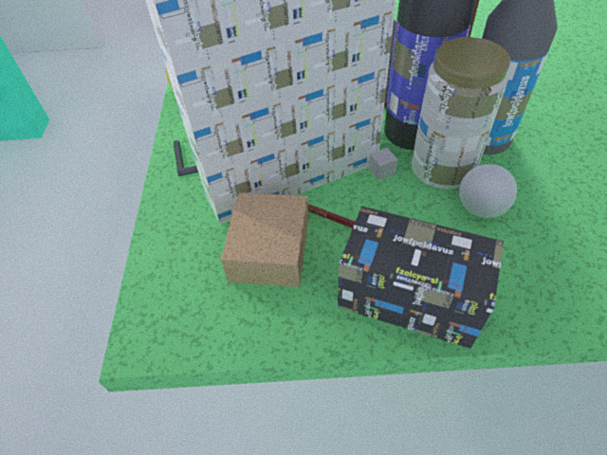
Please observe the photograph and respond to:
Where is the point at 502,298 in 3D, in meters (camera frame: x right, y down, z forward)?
(0.191, 0.068, 0.447)

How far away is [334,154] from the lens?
52.1 centimetres

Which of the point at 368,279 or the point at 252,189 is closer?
the point at 368,279

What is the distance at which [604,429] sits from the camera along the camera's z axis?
1.024 metres

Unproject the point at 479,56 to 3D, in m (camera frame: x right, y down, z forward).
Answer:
(0.165, -0.161, 0.437)

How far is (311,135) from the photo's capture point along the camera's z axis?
0.483 metres

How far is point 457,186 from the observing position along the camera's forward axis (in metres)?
0.527

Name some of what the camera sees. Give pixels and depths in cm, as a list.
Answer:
- cube [382, 163]: 53.5 cm
- ball [487, 191]: 46.8 cm
- jar [458, 109]: 44.6 cm
- box [419, 276]: 37.6 cm

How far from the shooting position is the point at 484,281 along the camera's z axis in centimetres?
37.1

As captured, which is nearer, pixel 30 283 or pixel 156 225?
pixel 156 225

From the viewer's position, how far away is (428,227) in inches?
16.00

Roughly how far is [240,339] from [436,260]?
0.192 metres

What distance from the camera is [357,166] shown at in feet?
1.816

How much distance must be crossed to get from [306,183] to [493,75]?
22.1cm

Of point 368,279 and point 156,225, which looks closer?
point 368,279

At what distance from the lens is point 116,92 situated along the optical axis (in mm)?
1891

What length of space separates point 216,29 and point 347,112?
0.562ft

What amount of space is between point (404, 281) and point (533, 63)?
27.8cm
